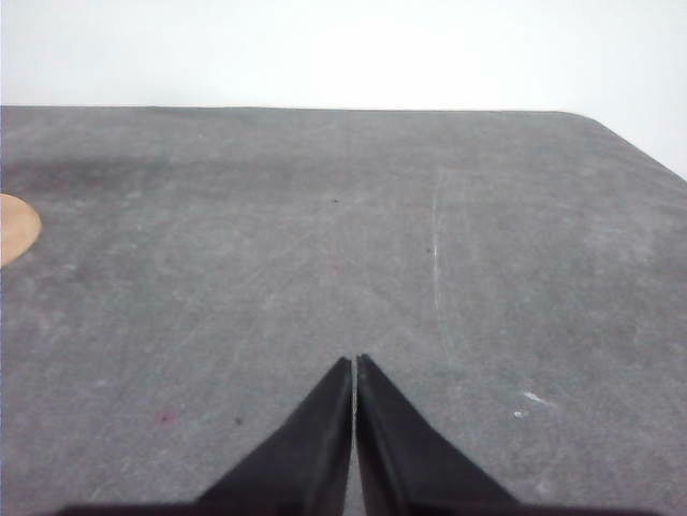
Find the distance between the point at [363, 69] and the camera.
around 65.9 cm
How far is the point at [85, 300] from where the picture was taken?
around 32.0 cm
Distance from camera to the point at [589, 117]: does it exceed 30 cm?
yes
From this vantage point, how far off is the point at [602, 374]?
around 28.0 cm
